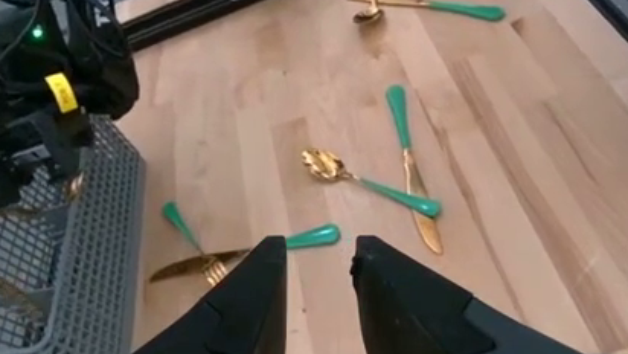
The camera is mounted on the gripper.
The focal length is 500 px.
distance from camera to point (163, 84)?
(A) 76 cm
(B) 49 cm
A
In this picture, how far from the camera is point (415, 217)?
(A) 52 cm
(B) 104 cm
A
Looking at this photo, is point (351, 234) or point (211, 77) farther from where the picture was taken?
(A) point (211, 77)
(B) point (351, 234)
A
